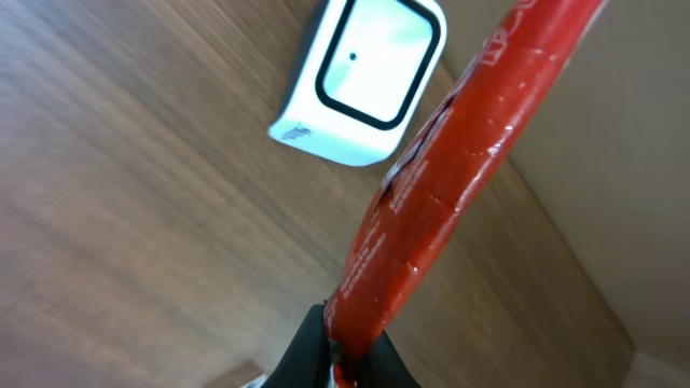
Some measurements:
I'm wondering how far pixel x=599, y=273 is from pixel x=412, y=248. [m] 0.565 metres
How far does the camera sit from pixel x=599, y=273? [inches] 19.4 inches
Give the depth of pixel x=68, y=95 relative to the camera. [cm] 22.0 centimetres
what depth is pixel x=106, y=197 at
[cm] 23.3 centimetres
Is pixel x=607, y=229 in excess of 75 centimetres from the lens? No
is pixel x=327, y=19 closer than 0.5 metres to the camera Yes
